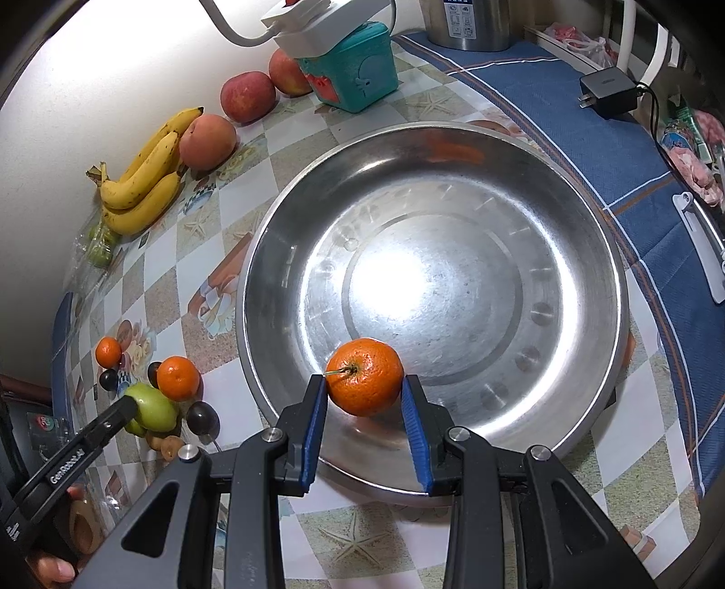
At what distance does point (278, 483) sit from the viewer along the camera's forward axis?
6.4 cm

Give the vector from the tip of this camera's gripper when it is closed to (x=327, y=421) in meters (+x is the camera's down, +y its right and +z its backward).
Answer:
(0.028, -0.021, -0.024)

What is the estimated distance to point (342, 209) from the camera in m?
0.196

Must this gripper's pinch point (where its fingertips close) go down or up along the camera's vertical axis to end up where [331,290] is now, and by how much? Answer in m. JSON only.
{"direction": "up", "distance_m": 0.051}

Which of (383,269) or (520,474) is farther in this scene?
(383,269)

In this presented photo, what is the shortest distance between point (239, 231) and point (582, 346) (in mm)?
272

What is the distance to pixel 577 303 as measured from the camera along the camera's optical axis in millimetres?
131

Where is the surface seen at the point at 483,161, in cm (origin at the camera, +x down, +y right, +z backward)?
(-10.3, 8.5, -15.9)

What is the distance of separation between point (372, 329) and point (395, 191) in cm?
10.2

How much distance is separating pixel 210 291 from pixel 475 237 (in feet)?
0.705

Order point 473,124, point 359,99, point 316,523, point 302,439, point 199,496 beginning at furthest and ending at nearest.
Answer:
point 359,99
point 473,124
point 316,523
point 302,439
point 199,496

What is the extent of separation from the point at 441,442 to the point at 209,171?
1.184ft

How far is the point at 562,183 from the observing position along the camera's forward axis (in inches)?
4.98

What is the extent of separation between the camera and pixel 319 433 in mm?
90

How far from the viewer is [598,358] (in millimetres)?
106

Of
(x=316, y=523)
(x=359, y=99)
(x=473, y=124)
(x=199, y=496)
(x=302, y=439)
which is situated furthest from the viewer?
(x=359, y=99)

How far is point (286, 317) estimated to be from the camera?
18.0cm

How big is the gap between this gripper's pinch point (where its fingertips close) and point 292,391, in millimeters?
51

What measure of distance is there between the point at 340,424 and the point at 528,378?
0.113 meters

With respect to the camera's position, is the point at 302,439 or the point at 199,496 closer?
the point at 199,496

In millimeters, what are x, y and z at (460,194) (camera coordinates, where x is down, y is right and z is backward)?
(-82, 69, -174)

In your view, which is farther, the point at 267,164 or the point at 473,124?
the point at 267,164

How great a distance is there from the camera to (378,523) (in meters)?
0.138

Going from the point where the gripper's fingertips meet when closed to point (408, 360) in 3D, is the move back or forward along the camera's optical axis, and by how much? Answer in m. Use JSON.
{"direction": "forward", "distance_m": 0.031}

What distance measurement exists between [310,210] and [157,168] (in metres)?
0.248

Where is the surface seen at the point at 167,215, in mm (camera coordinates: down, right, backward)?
(-123, -247, -277)

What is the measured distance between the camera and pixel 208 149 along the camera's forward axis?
0.781 ft
